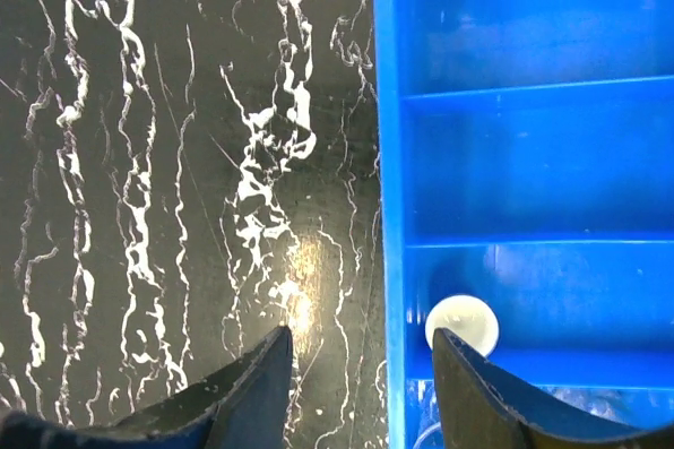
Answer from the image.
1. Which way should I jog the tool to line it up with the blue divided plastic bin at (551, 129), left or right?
right
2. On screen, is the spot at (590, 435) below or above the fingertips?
below
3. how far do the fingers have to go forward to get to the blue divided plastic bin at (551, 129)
17.2 centimeters
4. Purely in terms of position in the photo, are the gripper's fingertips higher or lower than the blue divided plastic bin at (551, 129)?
lower
